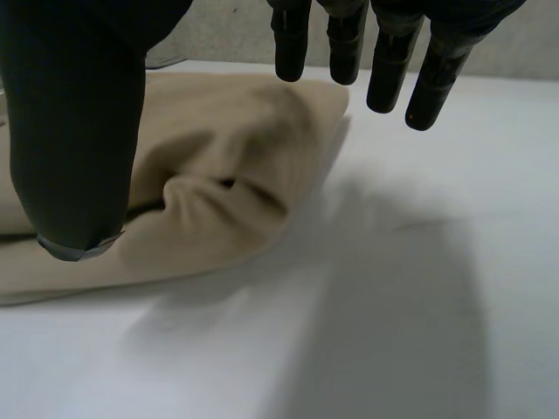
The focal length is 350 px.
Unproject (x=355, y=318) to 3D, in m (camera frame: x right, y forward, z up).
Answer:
(0.030, 0.130, -0.042)

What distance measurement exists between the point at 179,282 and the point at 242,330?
39 mm

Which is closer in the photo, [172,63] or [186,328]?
[186,328]

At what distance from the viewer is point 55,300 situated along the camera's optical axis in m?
0.14

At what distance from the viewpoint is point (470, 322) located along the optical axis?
5.01 inches

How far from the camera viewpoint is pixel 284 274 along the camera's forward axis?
0.15 meters

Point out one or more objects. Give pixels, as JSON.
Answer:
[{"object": "tan trousers", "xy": [219, 167]}]

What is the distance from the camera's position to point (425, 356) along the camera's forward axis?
0.12 meters

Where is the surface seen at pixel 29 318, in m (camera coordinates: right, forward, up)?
(-0.095, 0.131, -0.043)

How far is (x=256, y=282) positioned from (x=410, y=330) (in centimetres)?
6.3

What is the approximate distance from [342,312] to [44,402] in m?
0.10

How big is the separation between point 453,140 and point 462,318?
203 millimetres

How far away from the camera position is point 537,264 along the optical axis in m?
0.15

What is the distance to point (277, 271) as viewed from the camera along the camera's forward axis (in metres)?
0.15

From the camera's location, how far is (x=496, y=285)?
0.14m

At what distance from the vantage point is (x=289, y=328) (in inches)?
4.96

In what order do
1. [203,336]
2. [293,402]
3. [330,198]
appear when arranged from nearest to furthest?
[293,402] < [203,336] < [330,198]

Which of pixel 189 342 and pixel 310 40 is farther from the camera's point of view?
pixel 310 40
